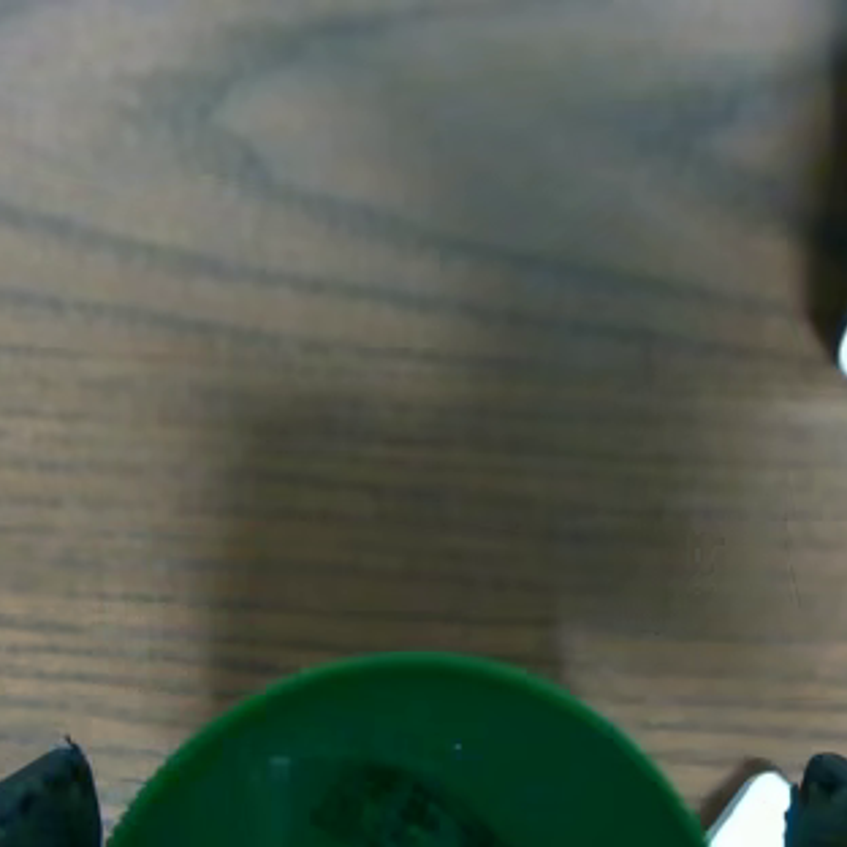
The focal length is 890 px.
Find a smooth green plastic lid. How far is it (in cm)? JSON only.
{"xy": [413, 823], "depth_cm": 8.5}
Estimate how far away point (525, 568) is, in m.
0.175
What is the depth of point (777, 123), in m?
0.205
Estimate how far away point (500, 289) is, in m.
0.190
